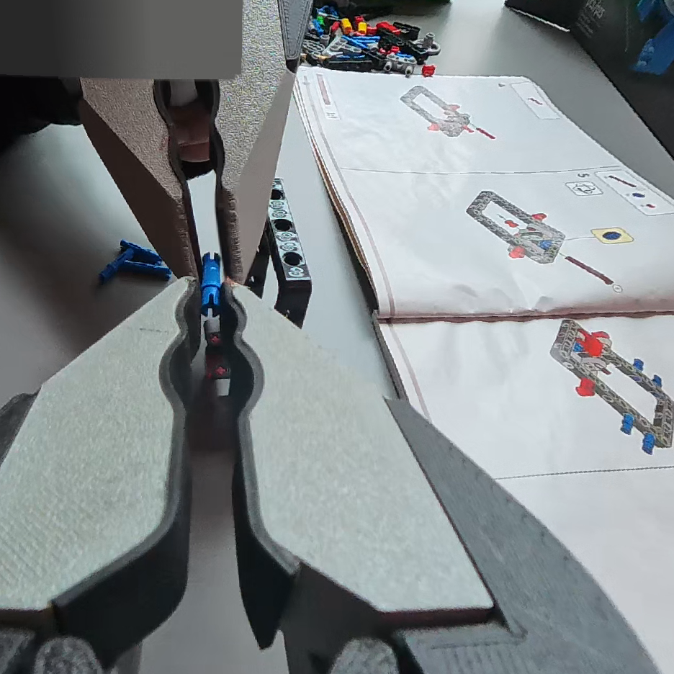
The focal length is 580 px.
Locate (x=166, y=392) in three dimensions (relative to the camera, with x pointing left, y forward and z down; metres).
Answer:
(0.029, 0.093, 0.009)

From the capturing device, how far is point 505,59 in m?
0.527

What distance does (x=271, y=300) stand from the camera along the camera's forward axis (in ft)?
0.931

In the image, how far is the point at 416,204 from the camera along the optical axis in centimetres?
35.6

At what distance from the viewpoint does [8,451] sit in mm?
76

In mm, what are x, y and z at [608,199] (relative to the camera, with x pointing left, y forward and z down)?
(-151, 385, -81)

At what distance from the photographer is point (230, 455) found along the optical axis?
0.224 metres

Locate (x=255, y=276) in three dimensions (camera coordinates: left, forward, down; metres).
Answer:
(0.030, 0.200, -0.021)

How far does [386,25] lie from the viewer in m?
0.517

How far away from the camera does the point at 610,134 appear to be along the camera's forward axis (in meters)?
0.466

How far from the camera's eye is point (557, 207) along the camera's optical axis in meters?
0.374

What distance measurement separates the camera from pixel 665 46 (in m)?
0.477
